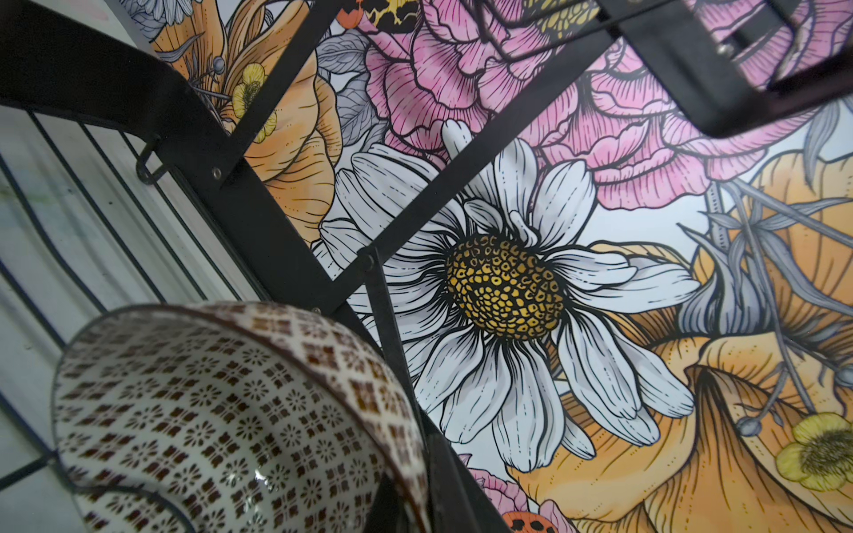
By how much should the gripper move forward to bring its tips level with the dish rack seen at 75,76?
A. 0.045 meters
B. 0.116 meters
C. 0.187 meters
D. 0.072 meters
B.

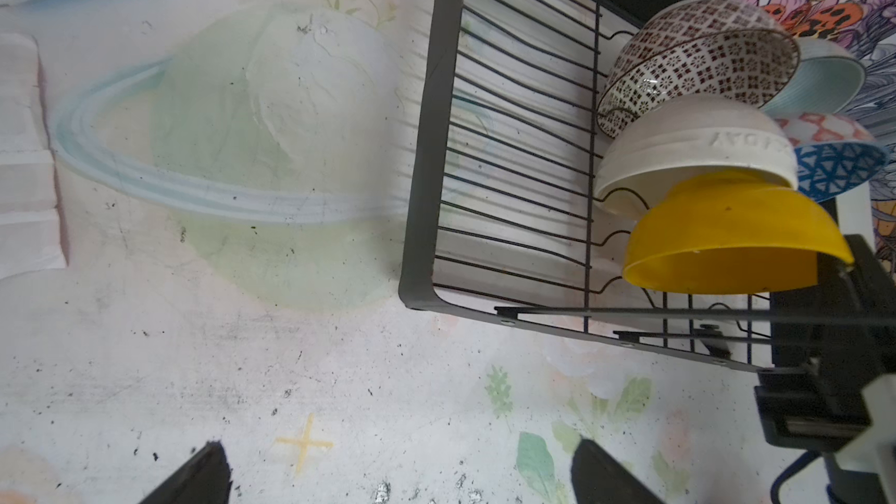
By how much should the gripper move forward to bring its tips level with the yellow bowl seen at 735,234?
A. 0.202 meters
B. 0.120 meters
B.

